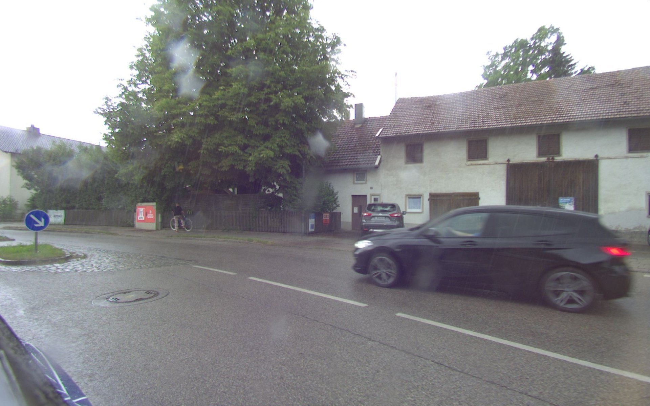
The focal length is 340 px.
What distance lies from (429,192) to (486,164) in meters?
3.04

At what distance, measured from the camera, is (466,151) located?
17.3m

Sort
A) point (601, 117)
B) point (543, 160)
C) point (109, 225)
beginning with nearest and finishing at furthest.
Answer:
point (601, 117) → point (543, 160) → point (109, 225)

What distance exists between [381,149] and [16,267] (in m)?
16.0

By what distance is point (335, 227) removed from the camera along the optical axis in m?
19.1

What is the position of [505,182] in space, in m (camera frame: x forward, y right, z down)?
(16.50, 9.07, -0.90)

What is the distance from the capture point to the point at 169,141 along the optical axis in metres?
15.1

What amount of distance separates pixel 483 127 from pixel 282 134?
9760mm

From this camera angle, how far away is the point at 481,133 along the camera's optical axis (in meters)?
17.0

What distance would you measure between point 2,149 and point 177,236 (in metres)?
31.8

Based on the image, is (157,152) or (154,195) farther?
(154,195)

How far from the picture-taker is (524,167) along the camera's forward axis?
16.2 metres

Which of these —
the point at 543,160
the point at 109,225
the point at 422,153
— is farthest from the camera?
the point at 109,225

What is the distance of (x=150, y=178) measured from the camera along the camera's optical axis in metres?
17.9

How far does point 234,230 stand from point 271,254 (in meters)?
8.12

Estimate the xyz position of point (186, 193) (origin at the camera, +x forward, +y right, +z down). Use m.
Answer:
(19.06, -7.52, -0.47)

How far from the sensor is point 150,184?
62.1 feet

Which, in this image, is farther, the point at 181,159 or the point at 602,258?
the point at 181,159

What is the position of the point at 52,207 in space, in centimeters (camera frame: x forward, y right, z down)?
(2439, -1927, 41)

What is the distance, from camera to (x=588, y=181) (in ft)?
49.7

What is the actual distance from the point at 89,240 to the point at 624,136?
23.9 m

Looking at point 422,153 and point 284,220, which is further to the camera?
point 422,153

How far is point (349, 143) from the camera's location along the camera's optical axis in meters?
21.9
